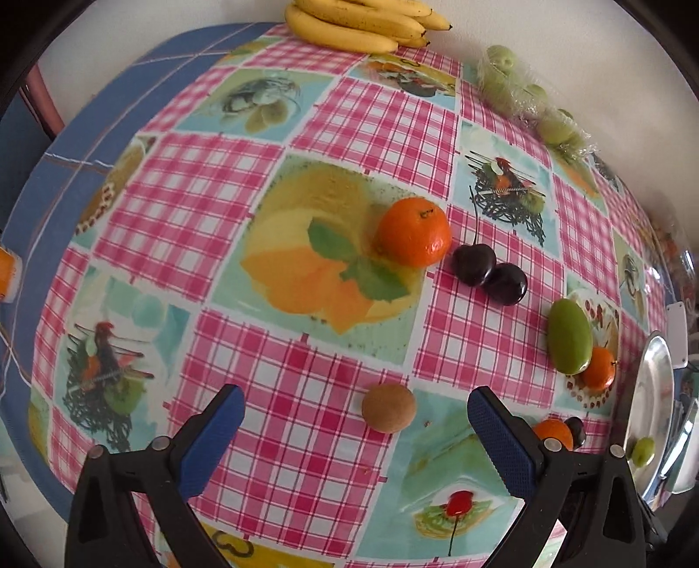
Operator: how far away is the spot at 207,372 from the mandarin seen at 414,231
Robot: 13.2 cm
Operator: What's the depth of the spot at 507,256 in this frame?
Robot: 17.2 cm
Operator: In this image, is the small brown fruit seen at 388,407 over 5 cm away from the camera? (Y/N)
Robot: Y
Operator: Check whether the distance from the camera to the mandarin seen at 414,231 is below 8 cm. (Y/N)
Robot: N
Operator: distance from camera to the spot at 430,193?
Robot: 17.3 cm
